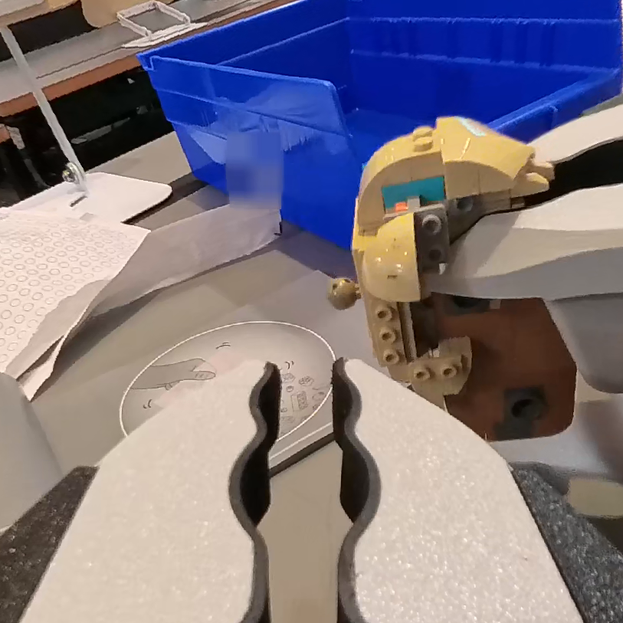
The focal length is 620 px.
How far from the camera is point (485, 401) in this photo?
0.190 metres

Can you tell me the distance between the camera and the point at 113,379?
32.4cm

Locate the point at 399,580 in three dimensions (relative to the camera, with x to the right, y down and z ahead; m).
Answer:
(0.011, 0.033, 0.071)

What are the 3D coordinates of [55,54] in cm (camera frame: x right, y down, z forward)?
(-78.5, -75.5, 206.0)

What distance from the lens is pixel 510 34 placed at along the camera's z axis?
0.477 metres

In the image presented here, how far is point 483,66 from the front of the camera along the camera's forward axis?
503 millimetres

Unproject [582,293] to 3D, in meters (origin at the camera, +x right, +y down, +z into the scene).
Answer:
(0.066, -0.003, 0.154)

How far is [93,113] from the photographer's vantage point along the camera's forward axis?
1.865m

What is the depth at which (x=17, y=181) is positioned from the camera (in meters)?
1.931

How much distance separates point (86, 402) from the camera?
1.017ft

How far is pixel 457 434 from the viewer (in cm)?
10.0

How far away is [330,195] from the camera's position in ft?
1.243
